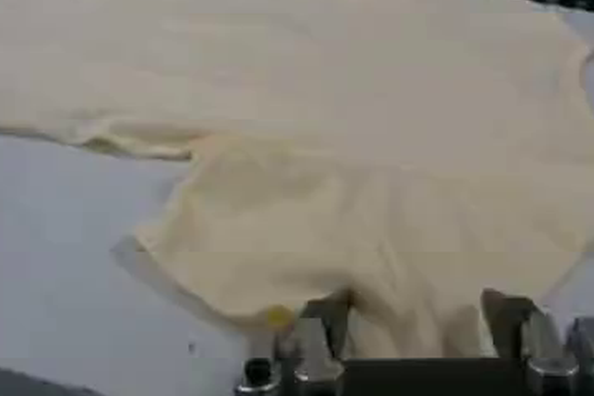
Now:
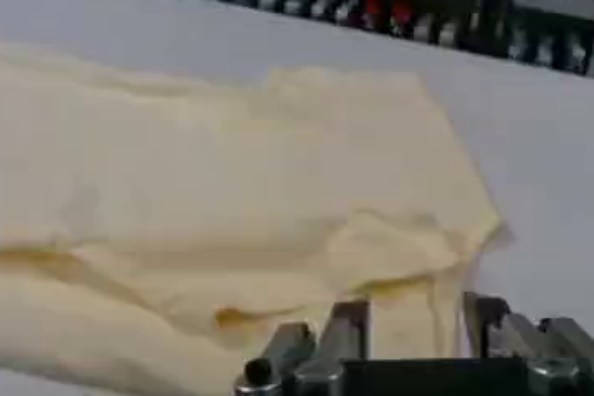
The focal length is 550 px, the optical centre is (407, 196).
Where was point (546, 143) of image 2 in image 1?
out of view
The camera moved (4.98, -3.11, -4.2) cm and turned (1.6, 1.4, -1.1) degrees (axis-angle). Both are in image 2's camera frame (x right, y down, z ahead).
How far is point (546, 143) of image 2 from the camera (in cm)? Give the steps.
Match in image 1: out of view, so can't triangulate
Depth by eye ≈ 53.3 cm
